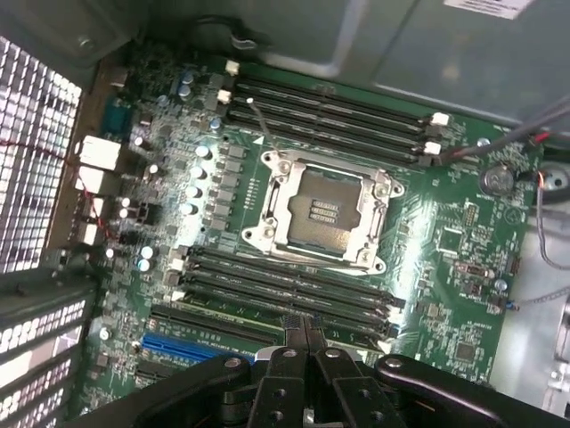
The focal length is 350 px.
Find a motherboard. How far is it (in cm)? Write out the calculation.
Position in the image: (281, 192)
Edges: (109, 229), (521, 240)
Size in pixels = sqrt((521 - 109)^2 + (240 - 229)^2) = 412 px
True size: about 29.5 cm
Depth = focal length * true size / size in pixels = 350 * 29.5 / 412 = 25.1 cm
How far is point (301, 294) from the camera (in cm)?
24.5
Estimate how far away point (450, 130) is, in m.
0.250
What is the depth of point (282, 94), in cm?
25.0
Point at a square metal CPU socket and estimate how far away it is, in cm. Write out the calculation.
Position in the image: (325, 205)
Edges: (264, 199), (382, 226)
Size in pixels = sqrt((382 - 264)^2 + (226 - 199)^2) = 121 px
True size: about 8.4 cm
Depth = focal length * true size / size in pixels = 350 * 8.4 / 121 = 24.3 cm
